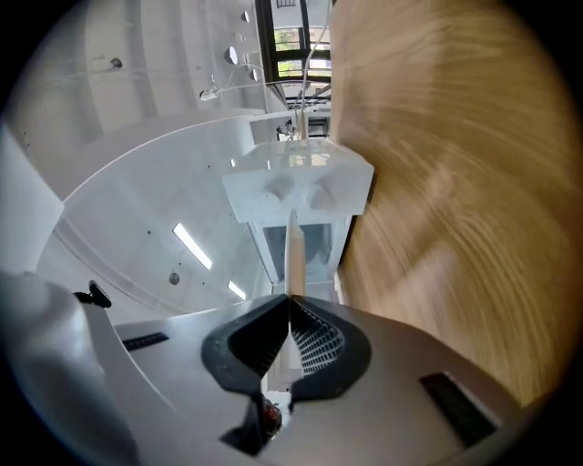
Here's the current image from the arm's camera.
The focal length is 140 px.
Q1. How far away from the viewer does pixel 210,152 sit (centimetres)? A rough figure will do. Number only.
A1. 369

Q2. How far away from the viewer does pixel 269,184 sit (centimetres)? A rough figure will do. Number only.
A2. 20

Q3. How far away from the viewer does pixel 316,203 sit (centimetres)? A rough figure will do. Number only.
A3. 21

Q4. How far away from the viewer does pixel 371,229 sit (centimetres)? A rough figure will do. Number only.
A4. 24

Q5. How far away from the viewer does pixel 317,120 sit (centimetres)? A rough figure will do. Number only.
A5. 268

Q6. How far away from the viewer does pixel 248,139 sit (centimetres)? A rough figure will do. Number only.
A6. 414

